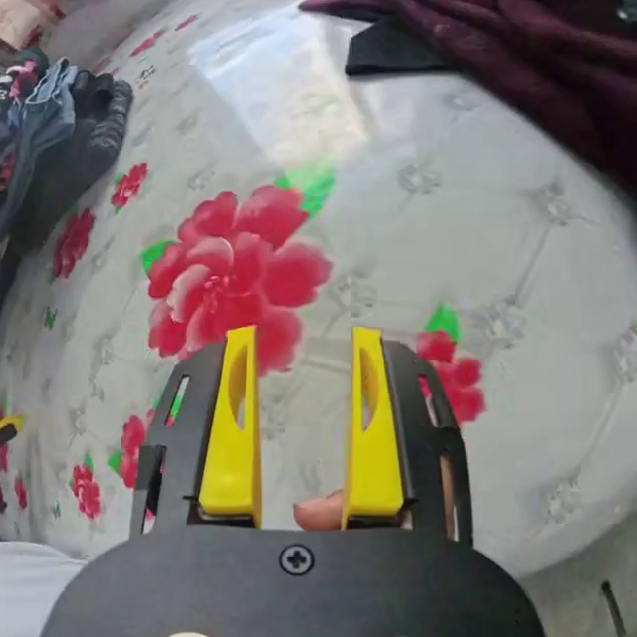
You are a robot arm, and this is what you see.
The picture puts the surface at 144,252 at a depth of 13.7 in.
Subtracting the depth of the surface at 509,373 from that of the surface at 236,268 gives 3.5 in.
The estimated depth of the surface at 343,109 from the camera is 11.9 in.
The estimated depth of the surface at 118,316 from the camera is 13.3 in.
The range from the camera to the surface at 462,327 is 8.7 in.
